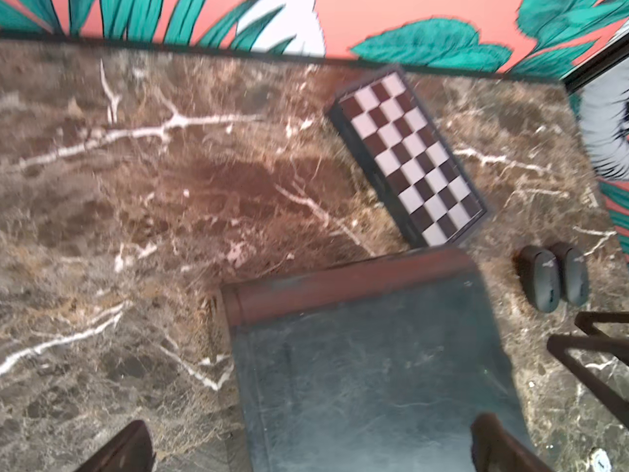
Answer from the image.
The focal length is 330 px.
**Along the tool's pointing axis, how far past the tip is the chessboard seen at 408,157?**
Roughly 38.7 centimetres.

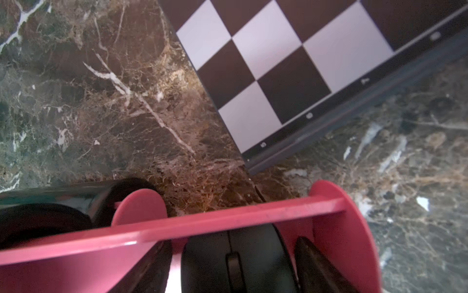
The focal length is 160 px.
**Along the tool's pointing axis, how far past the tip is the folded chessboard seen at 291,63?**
Roughly 3.3 centimetres.

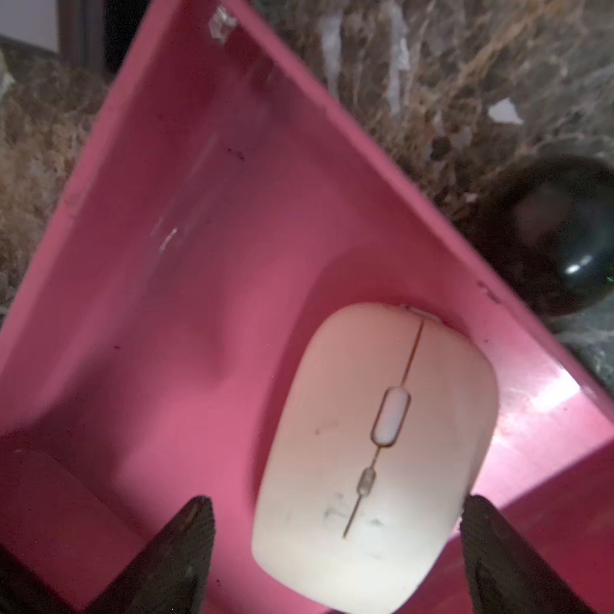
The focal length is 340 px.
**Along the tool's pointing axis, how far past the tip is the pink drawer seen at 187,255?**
Roughly 5.0 centimetres.

